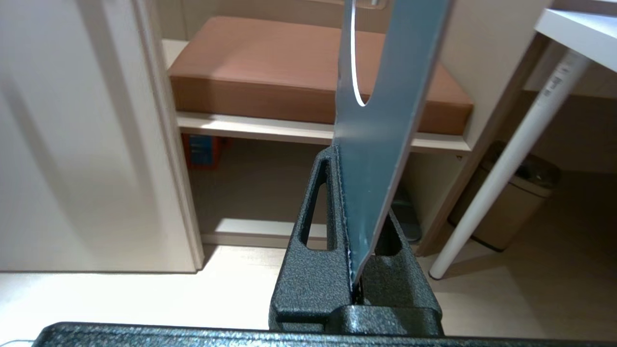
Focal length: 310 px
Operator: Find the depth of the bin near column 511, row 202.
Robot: about 933 millimeters
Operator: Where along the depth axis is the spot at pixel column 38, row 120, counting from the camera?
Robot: about 541 millimeters
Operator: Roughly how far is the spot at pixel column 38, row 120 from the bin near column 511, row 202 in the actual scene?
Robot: about 1169 millimeters
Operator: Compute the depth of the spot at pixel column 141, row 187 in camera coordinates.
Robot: about 659 millimeters
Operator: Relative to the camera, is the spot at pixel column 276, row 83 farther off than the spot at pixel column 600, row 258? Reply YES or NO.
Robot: NO
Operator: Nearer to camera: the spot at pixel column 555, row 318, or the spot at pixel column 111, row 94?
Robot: the spot at pixel column 111, row 94
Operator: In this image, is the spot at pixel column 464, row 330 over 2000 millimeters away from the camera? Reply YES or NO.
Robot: NO
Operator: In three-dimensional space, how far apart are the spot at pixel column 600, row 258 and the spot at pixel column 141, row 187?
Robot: about 1483 millimeters
